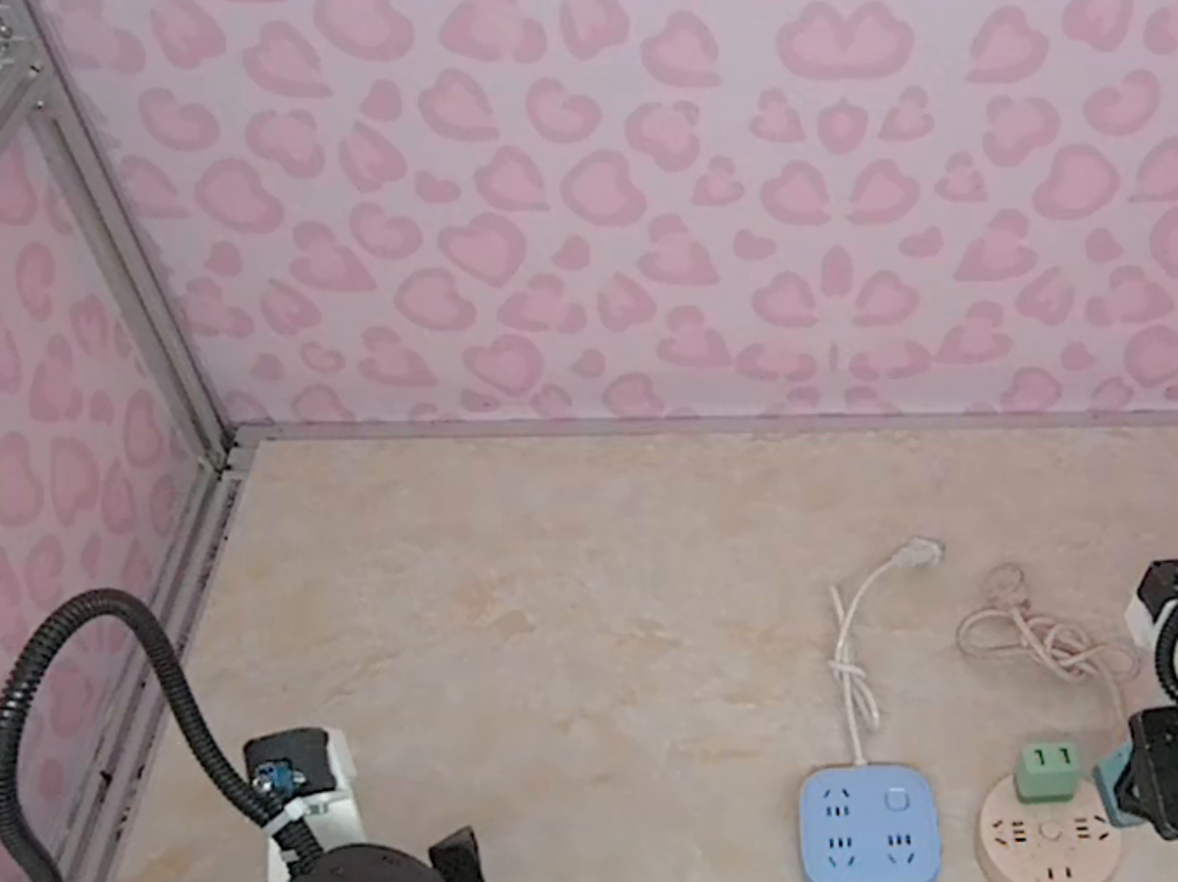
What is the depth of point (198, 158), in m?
1.048
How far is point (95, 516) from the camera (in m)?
1.090
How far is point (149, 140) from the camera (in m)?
1.031
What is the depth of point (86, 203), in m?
1.040
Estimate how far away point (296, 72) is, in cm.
99.2
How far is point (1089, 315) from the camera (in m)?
1.180
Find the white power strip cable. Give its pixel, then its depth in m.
(923, 554), 1.112 m
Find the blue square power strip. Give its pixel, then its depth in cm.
(871, 833), 93.3 cm
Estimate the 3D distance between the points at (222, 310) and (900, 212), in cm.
60.4
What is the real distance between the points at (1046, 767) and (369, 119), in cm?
71.4
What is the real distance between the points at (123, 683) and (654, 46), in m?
0.690
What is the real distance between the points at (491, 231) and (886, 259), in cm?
33.8
